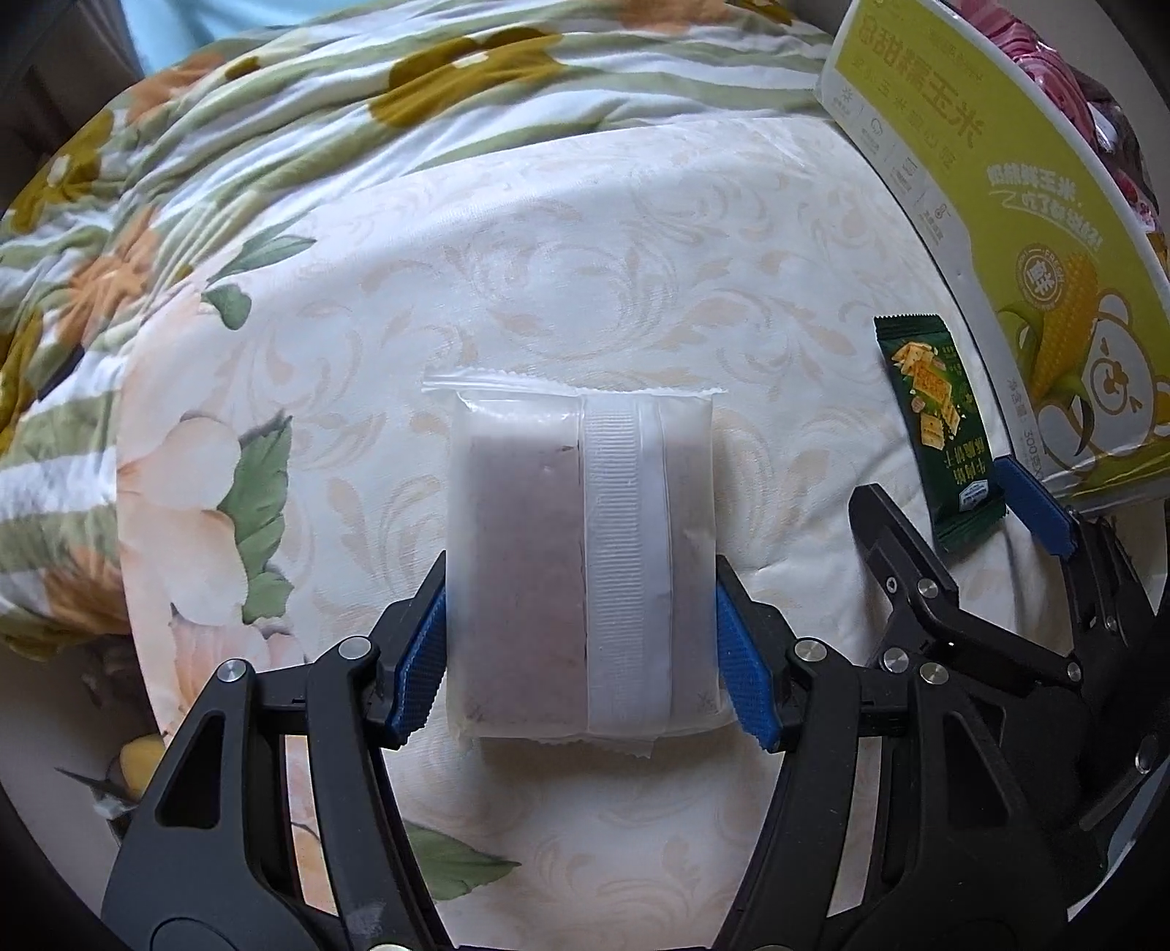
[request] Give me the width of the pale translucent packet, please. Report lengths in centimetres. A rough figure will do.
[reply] 6 cm
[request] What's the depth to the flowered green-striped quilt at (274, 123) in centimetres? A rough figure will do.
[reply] 41 cm
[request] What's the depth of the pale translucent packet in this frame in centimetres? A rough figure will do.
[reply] 9 cm
